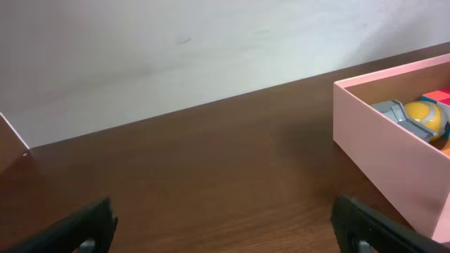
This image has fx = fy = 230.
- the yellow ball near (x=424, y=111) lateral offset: Right: 260 mm.
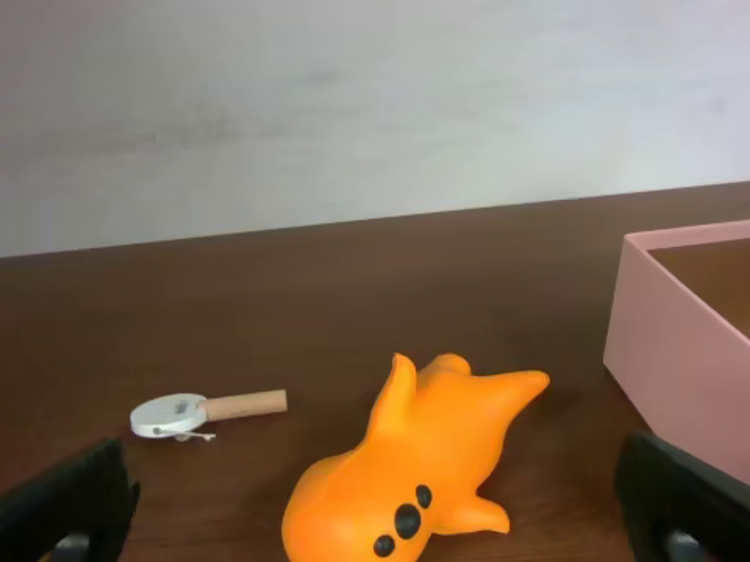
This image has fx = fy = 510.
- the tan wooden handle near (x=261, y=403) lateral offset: Left: 79 mm.
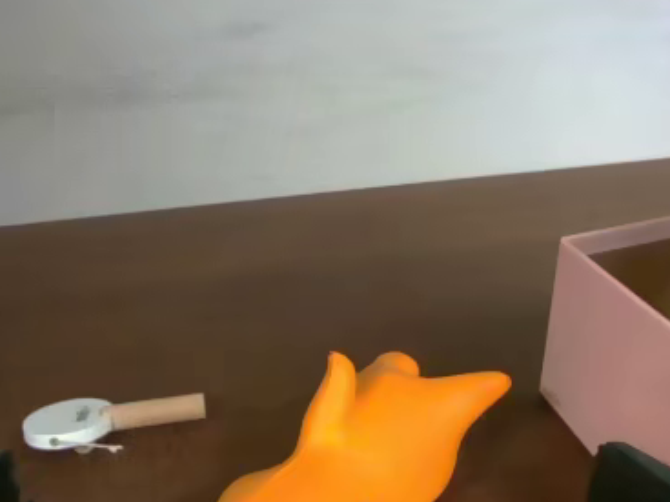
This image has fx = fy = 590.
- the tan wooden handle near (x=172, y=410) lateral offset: Left: 81 mm.
